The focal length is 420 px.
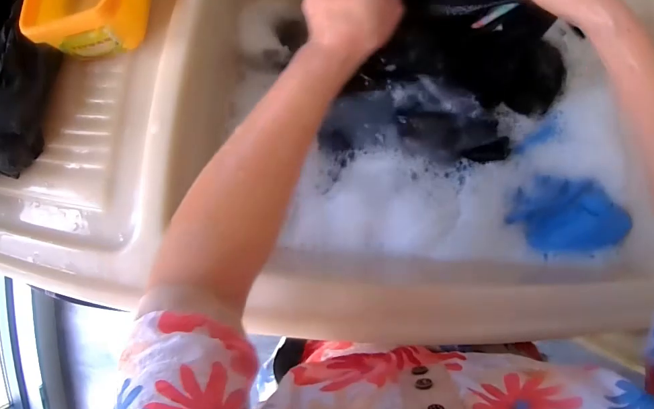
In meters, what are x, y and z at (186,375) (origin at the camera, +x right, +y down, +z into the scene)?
(-0.078, 0.093, 0.203)

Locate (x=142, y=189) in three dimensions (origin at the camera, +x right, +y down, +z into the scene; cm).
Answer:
(-18.6, -1.0, 38.7)

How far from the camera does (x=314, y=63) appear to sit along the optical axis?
11.26 inches

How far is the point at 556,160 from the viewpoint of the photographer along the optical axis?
17.77 inches

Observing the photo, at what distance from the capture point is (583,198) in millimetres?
430

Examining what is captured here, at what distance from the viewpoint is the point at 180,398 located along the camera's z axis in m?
0.19

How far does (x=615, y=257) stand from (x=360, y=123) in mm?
360

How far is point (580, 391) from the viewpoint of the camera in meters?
0.21

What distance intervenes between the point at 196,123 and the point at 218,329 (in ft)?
0.82

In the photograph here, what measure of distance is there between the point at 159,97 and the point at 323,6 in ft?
0.63

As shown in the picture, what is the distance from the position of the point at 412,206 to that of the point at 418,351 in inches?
7.42

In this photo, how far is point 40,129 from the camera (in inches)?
14.99

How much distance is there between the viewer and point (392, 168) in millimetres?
483

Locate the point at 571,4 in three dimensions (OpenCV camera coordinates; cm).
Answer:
(15.9, -13.0, 21.5)

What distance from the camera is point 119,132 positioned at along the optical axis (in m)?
0.40

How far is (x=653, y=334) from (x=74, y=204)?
54.6cm

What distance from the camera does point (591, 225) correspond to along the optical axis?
419mm
